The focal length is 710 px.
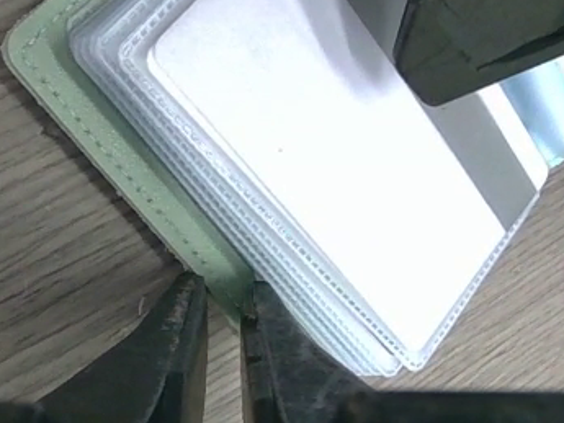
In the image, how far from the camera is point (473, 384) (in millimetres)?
192

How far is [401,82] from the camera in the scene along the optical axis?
5.51 inches

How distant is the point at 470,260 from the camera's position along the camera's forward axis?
155mm

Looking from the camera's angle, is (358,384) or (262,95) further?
(262,95)

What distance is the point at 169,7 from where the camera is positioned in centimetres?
11.7

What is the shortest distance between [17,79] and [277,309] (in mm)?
63

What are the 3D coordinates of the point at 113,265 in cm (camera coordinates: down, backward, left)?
(1.1, -14.1, 3.4)

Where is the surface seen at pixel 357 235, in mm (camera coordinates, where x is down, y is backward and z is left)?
(5, -139, -14)

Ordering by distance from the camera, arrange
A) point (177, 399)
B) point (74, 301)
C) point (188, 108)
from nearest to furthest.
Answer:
1. point (177, 399)
2. point (188, 108)
3. point (74, 301)

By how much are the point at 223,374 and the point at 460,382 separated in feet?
0.226

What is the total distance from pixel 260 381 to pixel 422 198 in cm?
6.8

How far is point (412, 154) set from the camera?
14.4cm

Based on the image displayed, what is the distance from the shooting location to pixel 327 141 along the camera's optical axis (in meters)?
0.133

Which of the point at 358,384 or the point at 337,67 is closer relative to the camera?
the point at 358,384

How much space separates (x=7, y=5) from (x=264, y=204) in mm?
58

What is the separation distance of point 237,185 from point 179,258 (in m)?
0.027

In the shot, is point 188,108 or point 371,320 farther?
point 371,320

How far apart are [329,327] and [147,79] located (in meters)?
0.061

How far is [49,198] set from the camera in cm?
13.3

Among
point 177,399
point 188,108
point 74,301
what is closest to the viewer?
point 177,399

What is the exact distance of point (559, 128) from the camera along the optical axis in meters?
0.165

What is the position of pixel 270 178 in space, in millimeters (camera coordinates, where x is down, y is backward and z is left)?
(-6, -128, 2)

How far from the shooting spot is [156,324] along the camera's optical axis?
11.0 centimetres
